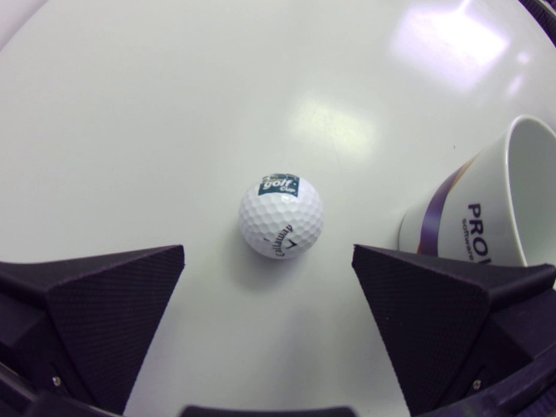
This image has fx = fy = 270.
Which half of the photo should I crop off to remove the cup, left or right? -> right
To put a marker next to the cup on the side nearest the white golf ball, should it go on the left or right of the cup in the photo? -> left
